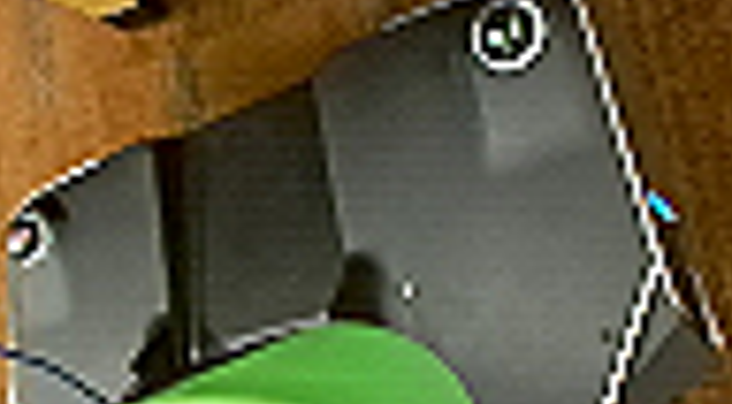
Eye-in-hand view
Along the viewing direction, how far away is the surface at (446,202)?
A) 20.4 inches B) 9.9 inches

A

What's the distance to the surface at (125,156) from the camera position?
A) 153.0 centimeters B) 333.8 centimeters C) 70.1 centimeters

C

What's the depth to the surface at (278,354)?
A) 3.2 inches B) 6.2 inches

B

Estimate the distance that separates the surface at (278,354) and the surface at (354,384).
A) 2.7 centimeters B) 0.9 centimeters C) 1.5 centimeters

A

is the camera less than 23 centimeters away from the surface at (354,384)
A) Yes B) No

A

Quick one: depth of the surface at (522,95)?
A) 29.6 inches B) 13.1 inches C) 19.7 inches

C

